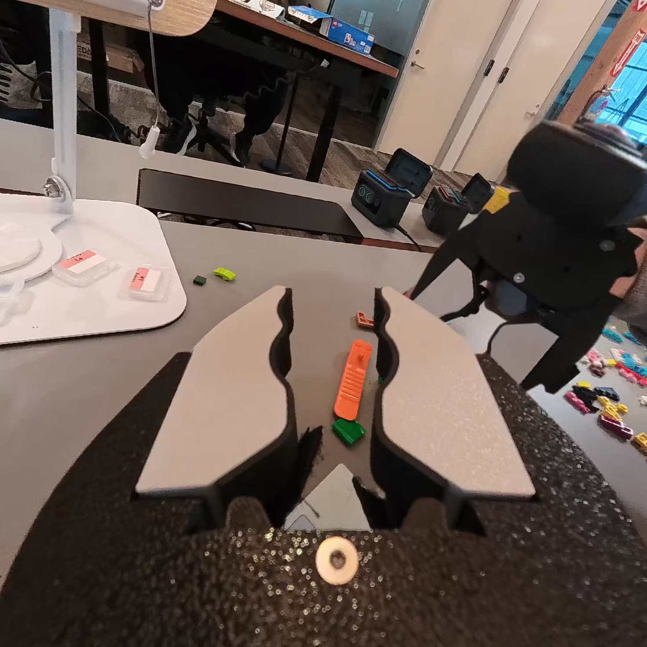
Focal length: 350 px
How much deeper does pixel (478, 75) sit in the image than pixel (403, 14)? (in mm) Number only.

577

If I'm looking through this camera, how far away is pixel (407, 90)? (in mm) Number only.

3718

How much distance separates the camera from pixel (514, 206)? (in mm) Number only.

199

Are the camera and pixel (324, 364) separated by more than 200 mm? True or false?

True.

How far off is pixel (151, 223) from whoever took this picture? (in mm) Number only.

319

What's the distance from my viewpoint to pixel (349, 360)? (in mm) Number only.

261

